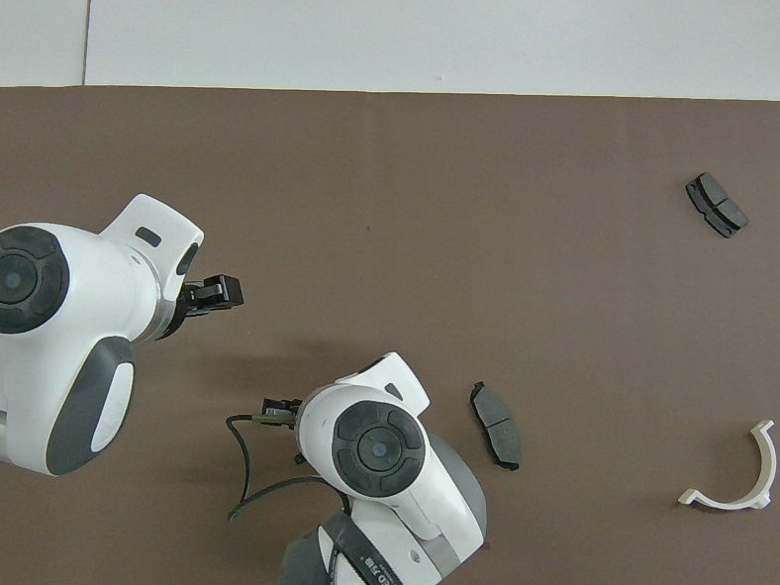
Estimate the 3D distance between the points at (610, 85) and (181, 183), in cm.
60.4
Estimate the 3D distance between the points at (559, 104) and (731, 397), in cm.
45.4
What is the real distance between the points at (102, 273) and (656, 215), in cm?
73.3
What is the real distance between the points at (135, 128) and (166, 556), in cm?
57.0
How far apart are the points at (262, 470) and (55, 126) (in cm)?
54.7
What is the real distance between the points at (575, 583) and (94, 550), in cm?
60.0
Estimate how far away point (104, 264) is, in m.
0.47
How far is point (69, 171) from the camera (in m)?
0.91
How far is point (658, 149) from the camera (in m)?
0.92
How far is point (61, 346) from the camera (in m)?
0.45
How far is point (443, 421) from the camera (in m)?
0.87
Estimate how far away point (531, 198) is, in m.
0.91
